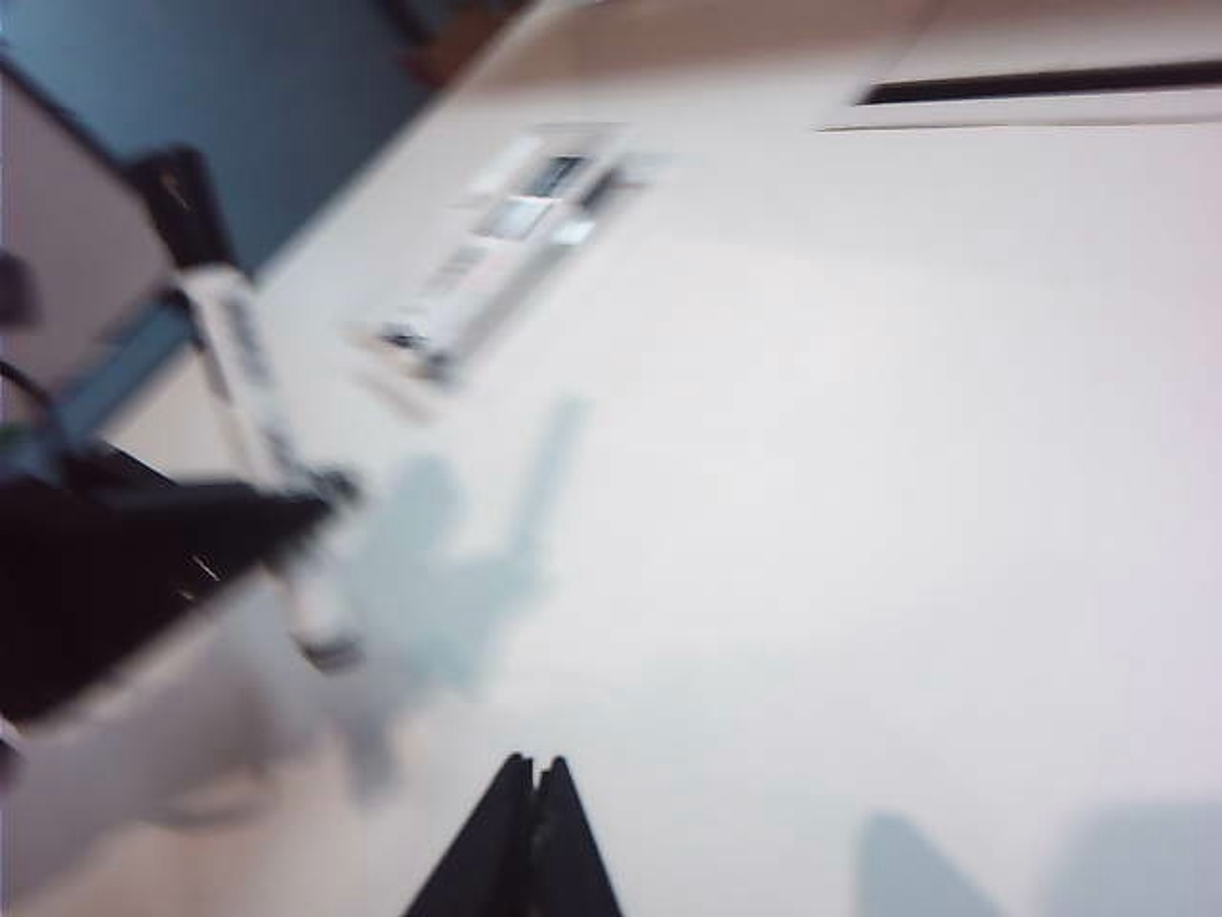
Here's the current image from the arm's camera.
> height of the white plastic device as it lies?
22mm
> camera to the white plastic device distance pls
481mm
